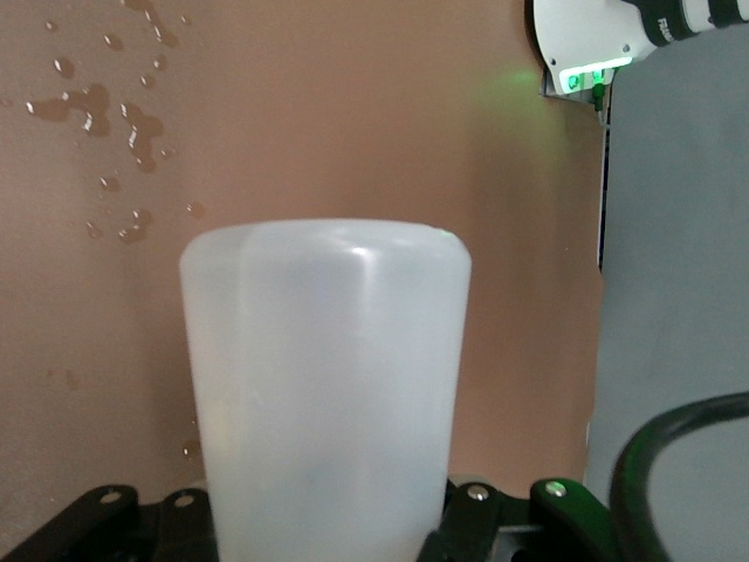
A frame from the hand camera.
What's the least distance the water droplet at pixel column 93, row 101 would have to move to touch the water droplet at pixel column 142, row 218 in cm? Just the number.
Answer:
4.4
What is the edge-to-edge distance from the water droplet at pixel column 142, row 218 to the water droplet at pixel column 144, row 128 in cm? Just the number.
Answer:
2.3
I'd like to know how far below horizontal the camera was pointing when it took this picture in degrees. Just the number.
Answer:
47
